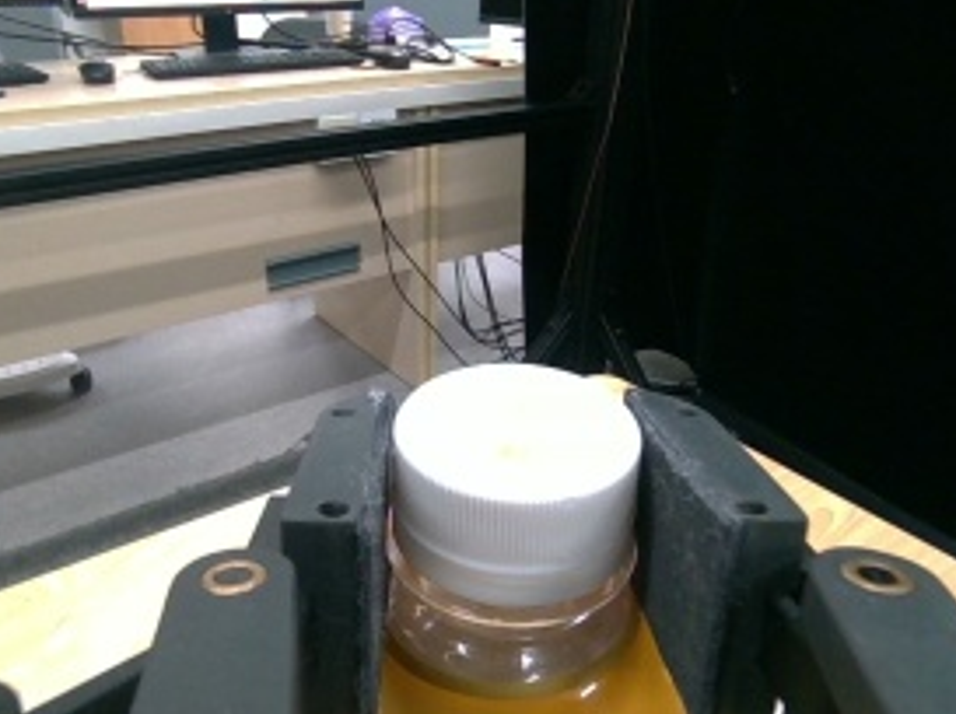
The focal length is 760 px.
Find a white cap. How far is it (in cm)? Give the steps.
Position in the image: (523, 554)
Edges: (393, 486), (635, 486)
Size in pixels = 635 - 393 = 242 px
Real size ≈ 2.5 cm
Depth = focal length · real size / size in pixels = 760 · 2.5 / 242 = 7.9 cm
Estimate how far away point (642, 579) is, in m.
0.09
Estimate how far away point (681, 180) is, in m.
1.52
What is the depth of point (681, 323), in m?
1.70
